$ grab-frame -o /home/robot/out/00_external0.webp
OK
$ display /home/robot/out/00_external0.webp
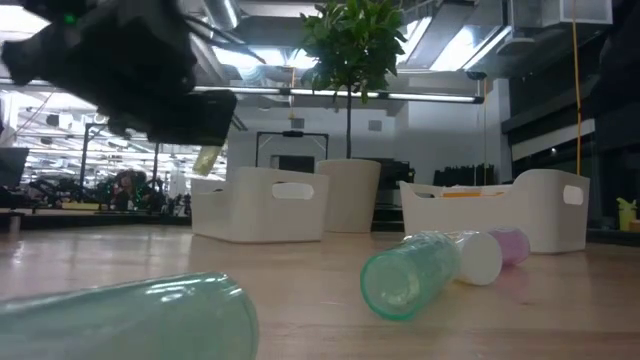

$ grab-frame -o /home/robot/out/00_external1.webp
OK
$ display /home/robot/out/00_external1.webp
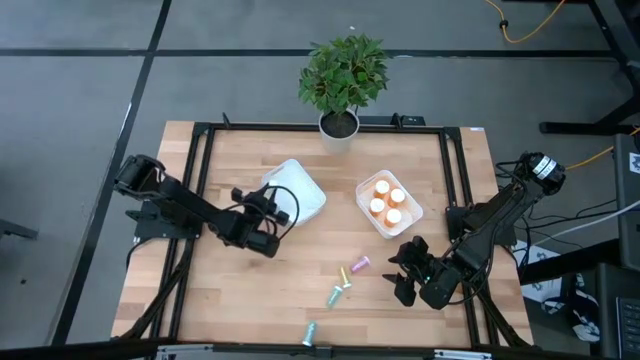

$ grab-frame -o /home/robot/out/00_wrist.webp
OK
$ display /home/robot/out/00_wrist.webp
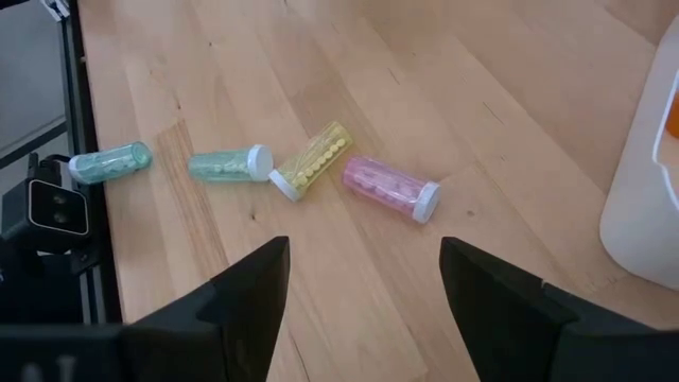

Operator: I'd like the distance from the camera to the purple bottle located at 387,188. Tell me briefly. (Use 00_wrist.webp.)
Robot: 22.3 cm or so.
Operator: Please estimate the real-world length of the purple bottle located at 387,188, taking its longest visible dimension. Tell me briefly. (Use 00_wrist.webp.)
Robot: 6.4 cm or so.
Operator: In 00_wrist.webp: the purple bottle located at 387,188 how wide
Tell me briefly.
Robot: 2.4 cm
